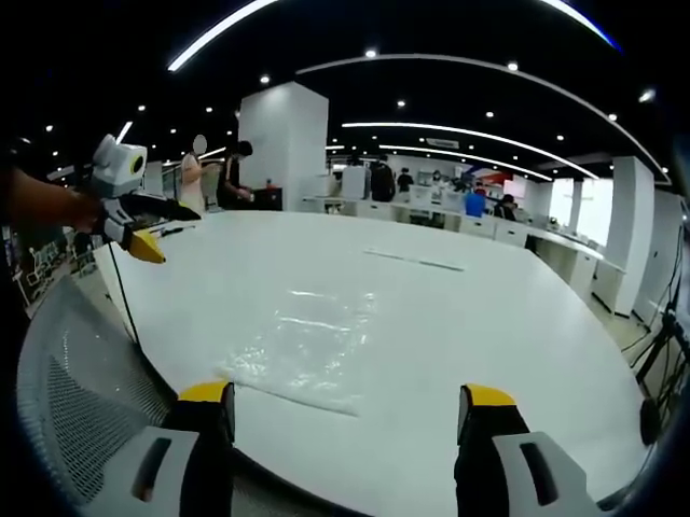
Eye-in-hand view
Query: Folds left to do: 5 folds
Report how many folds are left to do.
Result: There are 5 folds left to do.
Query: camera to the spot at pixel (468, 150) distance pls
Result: 451.0 cm
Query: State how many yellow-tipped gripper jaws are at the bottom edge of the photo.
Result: There are two yellow-tipped jaws at the bottom edge.
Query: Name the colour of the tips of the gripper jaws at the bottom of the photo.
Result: Yellow
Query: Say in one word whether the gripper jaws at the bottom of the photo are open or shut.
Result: Open
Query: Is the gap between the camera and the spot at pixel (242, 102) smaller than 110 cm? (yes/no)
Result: No
